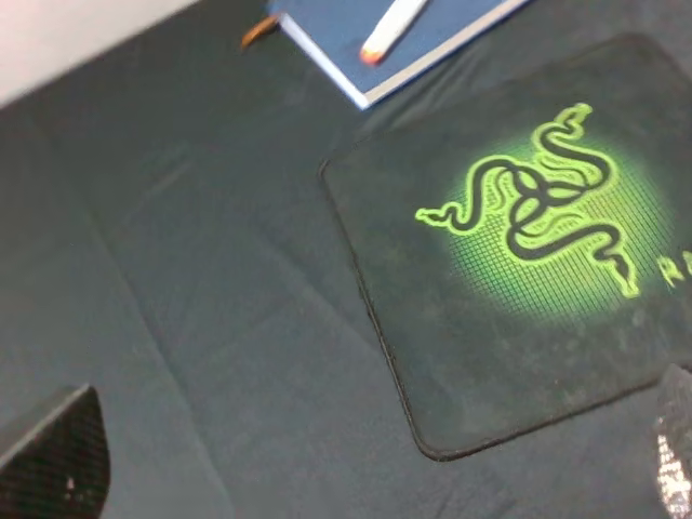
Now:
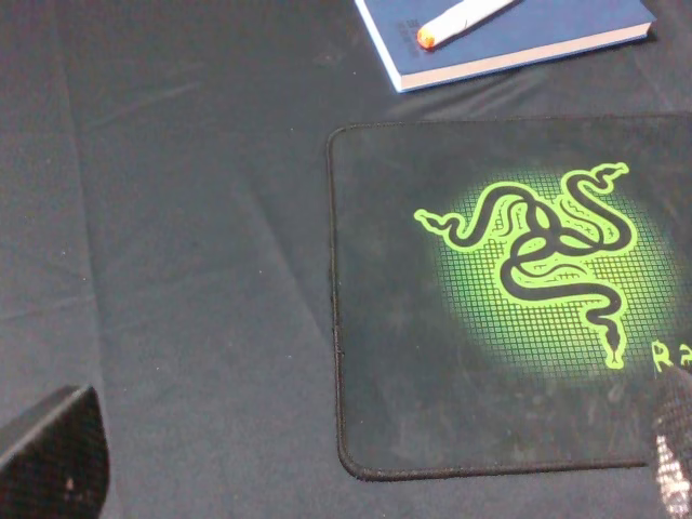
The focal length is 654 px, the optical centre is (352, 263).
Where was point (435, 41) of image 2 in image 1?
[380, 52]
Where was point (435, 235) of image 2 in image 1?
[439, 227]
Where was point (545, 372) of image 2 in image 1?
[572, 318]
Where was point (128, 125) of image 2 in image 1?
[146, 219]
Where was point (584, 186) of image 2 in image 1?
[555, 137]
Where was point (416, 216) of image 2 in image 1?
[418, 216]
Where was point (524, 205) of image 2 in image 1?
[509, 174]
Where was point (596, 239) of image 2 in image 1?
[581, 183]
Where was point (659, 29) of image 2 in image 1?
out of view
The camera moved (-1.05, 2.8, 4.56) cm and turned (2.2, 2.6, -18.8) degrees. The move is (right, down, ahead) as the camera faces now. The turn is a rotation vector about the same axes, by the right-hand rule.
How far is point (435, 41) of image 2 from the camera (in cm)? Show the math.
Match in image 1: (380, 52)
Lens distortion: small
Corrected for the turn = (380, 52) rotated by (-2.2, -2.6, 18.8) degrees = (412, 95)
Parallax in y = 95 − 41 = 54 px
Pixels from centre = 95 − 263 = -168 px
Depth = (focal length × move down − pixels from centre × move ahead) / parallax = (654 × 2.8 − (-168) × 4.56) / 54 = (1831.2 − (-766.08)) / 54 = 2597.28 / 54 = 48.1 cm
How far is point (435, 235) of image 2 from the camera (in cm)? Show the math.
Match in image 1: (439, 227)
Lens distortion: small
Corrected for the turn = (439, 227) rotated by (-2.2, -2.6, 18.8) degrees = (412, 277)
Parallax in y = 277 − 235 = 42 px
Pixels from centre = 277 − 263 = 14 px
Depth = (focal length × move down − pixels from centre × move ahead) / parallax = (654 × 2.8 − 14 × 4.56) / 42 = (1831.2 − 63.84) / 42 = 1767.36 / 42 = 42.1 cm
